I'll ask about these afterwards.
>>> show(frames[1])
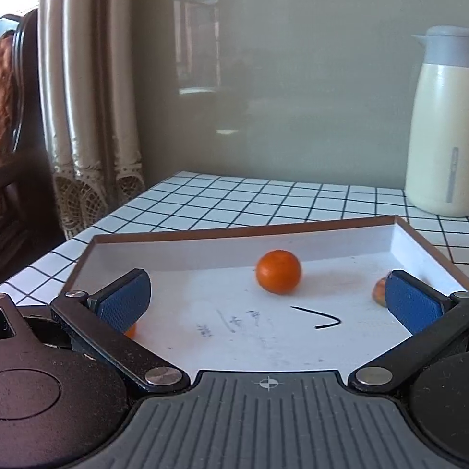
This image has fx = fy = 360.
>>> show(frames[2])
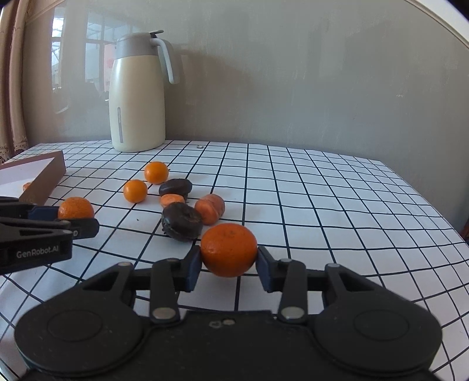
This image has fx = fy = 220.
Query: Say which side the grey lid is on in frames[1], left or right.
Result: Right
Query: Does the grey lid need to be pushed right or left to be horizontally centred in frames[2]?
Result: Right
